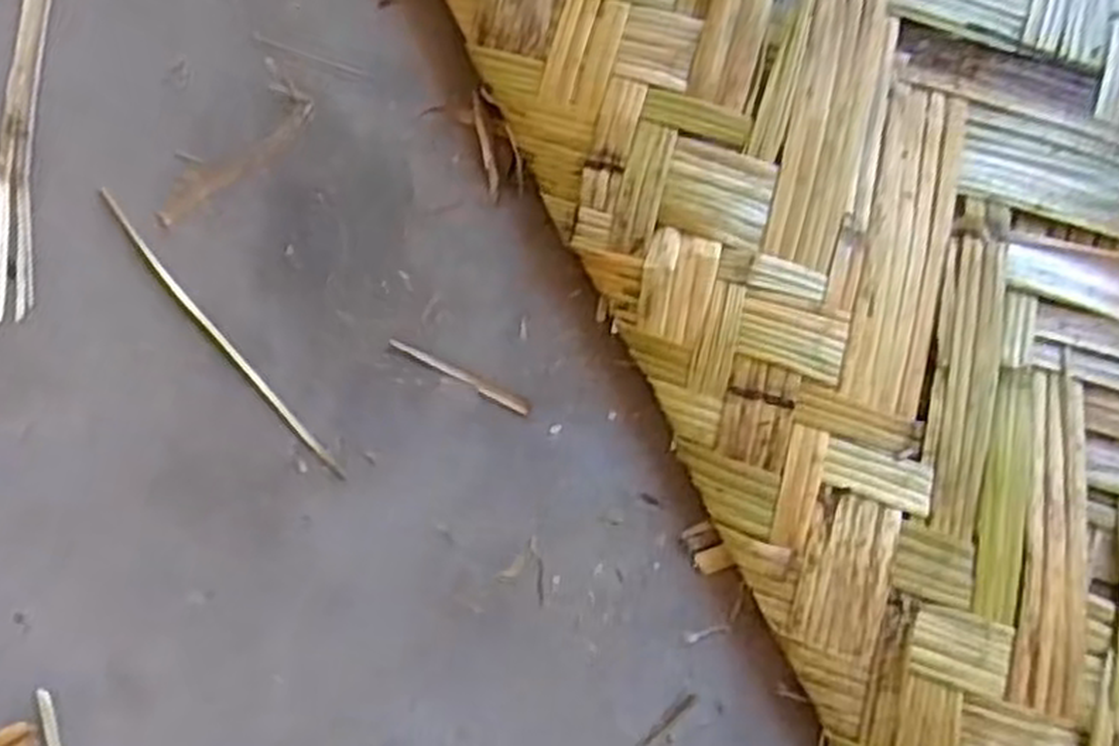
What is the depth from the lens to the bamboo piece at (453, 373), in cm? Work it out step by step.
Edge pixels: (389, 340), (530, 411)
True size across the line of sight ≈ 6.9 cm
Size in pixels = √((530 − 389)² + (411 − 340)²) = 158 px
Focal length ≈ 980 px
Depth = focal length × true size ÷ size in pixels = 980 × 6.9 ÷ 158 = 42.8 cm
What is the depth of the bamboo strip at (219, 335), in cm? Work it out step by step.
Edge pixels: (98, 190), (339, 478)
True size across the line of sight ≈ 16.7 cm
Size in pixels = √((339 − 98)² + (478 − 190)²) = 376 px
Depth = focal length × true size ÷ size in pixels = 980 × 16.7 ÷ 376 = 43.5 cm
